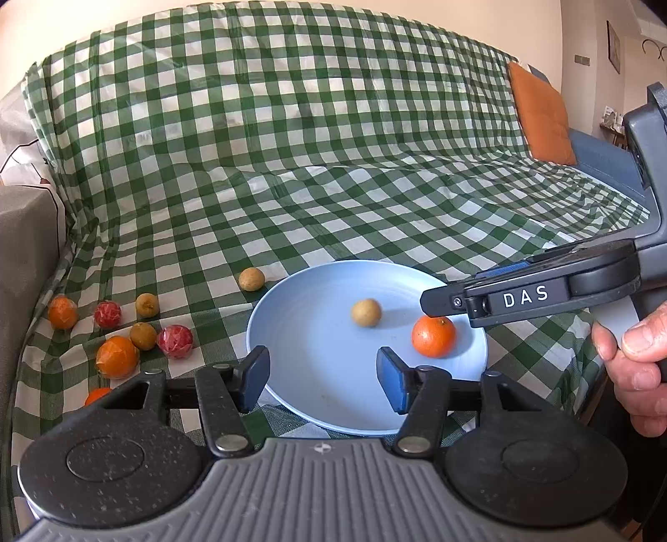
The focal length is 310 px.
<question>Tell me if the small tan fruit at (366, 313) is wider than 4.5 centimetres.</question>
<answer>no</answer>
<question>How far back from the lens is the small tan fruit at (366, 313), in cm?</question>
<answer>27.1 centimetres, roughly.</answer>
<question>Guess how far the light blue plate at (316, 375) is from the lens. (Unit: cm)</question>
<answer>I'd estimate 23.3 centimetres.</answer>
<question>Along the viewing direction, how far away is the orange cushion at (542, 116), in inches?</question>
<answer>That's 33.9 inches.</answer>
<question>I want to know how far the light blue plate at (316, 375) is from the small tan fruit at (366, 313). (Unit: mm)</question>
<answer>Just about 73 millimetres.</answer>
